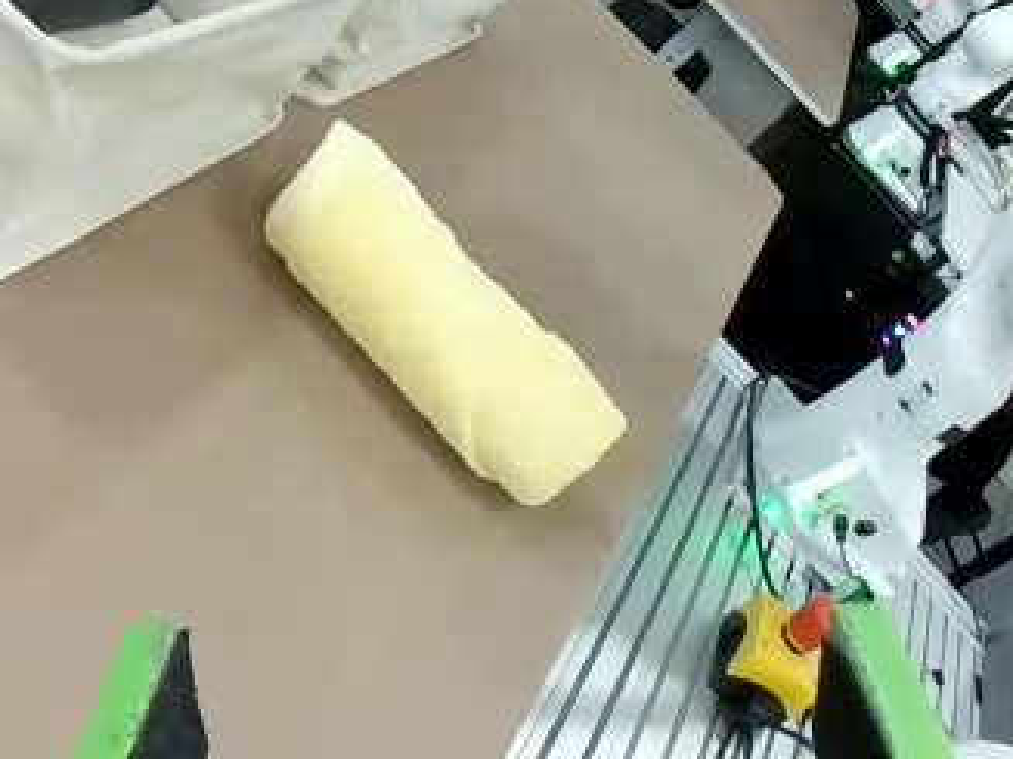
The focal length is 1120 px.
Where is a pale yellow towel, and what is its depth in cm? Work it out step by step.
Pixel: (500, 382)
Edges: (298, 175), (583, 473)
Apparent size = sqrt((583 - 298)^2 + (473 - 175)^2) = 412 px
Real size ≈ 20.7 cm
Depth = focal length * real size / apparent size = 1120 * 20.7 / 412 = 56.3 cm
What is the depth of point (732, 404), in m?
1.149
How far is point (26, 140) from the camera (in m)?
0.410
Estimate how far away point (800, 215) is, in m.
2.149
